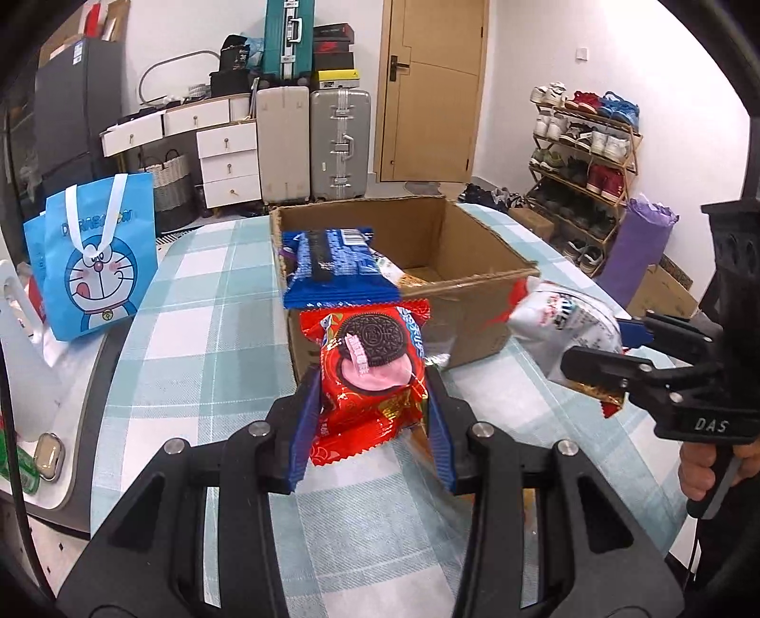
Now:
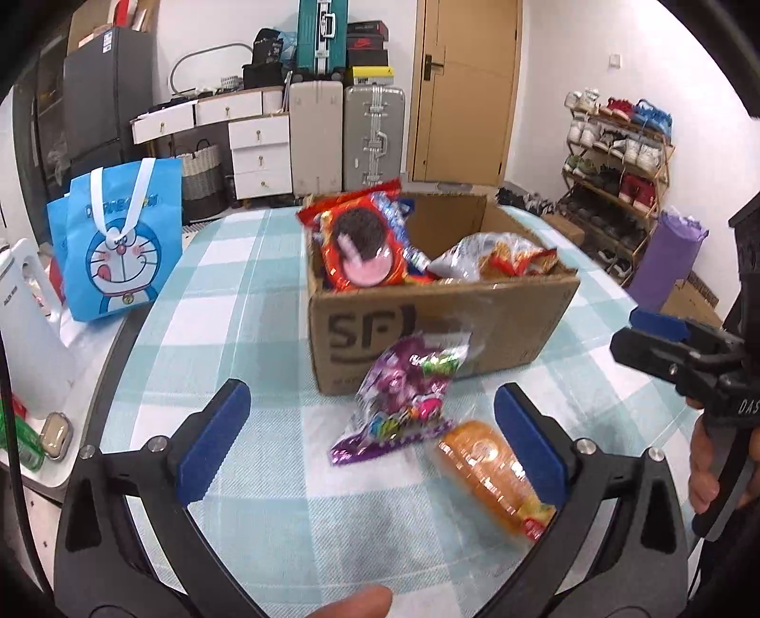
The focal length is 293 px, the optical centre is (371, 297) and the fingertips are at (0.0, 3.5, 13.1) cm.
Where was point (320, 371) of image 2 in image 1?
[300, 375]
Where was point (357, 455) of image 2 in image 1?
[337, 451]
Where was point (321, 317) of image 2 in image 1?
[297, 324]
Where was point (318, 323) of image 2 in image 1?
[295, 330]
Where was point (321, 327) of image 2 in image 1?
[299, 334]
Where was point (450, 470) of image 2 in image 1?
[426, 459]
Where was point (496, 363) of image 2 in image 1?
[467, 355]
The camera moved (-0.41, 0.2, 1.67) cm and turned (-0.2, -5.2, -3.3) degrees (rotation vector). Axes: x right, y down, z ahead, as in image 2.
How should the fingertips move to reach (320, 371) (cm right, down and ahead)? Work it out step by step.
Match in image 1: (300, 375)
Lens distortion: small
Corrected for the turn = (300, 375) rotated by (0.2, 5.2, 3.3) degrees = (323, 369)
Shift in x = 323 − 320 = 3 px, too small to triangulate
Depth by eye ≈ 22.9 cm
Right of the camera ≈ -4.1 cm
Down from the camera ≈ 6.0 cm
Offset = (right, down, depth) − fingertips = (-4.1, 6.0, 22.9) − (0.0, 3.5, 13.1) = (-4.1, 2.5, 9.8) cm
If I closed now, would that point be between the fingertips? no
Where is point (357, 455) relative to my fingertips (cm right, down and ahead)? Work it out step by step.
Match in image 1: (337, 451)
Lens distortion: too large to triangulate
Depth by eye ≈ 21.0 cm
Right of the camera ≈ -1.1 cm
Down from the camera ≈ 12.6 cm
Offset = (right, down, depth) − fingertips = (-1.1, 12.6, 21.0) − (0.0, 3.5, 13.1) = (-1.1, 9.1, 7.9) cm
If I closed now, would that point be between the fingertips? no
